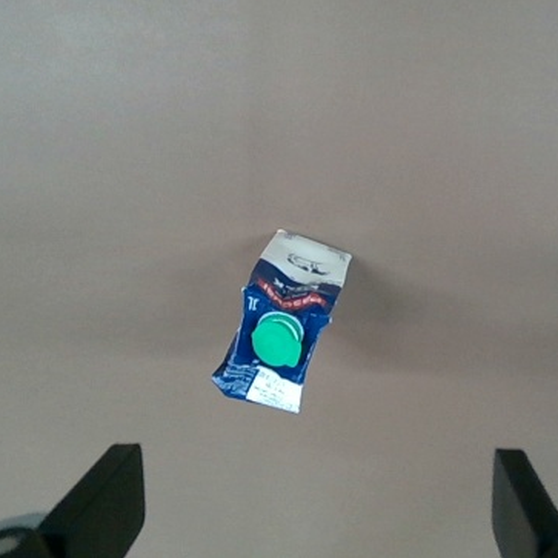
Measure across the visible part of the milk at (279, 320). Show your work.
True span: about 5.3 cm
Opposite edges: (243, 308), (318, 335)
Span in pixels = sqrt((318 - 243)^2 + (335 - 308)^2) = 80 px
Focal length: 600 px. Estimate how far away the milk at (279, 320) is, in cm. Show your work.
Distance from the camera = focal length * true span / span in pixels = 600 * 5.3 / 80 = 39.8 cm
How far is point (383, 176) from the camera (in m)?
0.553
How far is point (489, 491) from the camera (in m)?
0.624
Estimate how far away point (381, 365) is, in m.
0.596
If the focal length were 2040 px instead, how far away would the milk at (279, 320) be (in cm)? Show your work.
Distance from the camera = focal length * true span / span in pixels = 2040 * 5.3 / 80 = 135.2 cm
